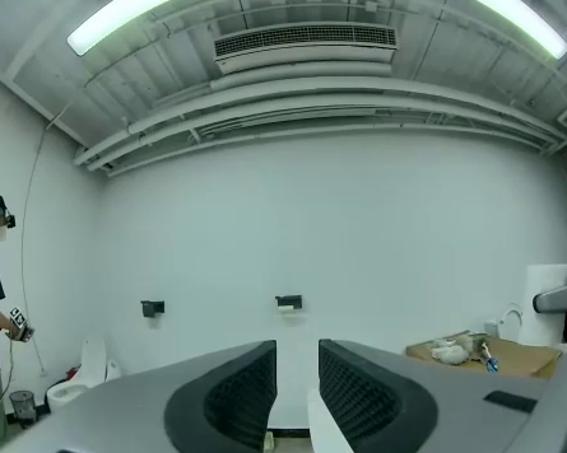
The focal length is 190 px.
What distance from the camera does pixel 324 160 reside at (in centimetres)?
168.2

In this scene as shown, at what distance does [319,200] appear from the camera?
5.118ft

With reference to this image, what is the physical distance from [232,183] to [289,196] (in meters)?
0.55

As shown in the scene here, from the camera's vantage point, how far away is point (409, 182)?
1504mm

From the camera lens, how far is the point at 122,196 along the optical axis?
1.97m

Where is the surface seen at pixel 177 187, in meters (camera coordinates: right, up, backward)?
(-1.070, 0.407, -1.841)

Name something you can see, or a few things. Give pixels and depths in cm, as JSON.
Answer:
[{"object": "holder", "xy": [288, 303], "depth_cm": 128.6}]

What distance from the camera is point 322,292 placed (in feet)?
4.35

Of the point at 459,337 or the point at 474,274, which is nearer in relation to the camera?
the point at 459,337

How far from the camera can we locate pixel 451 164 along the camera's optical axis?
4.954 feet

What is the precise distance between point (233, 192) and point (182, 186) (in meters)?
0.59

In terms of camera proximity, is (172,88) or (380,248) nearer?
(380,248)

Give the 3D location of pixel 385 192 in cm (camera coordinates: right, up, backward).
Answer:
(85.8, 30.2, -150.2)

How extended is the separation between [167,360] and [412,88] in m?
3.18

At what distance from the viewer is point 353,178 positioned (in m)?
1.58

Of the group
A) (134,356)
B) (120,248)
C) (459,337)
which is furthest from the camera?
(120,248)

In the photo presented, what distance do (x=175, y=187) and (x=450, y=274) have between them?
2655 mm

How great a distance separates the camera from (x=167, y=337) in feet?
4.57
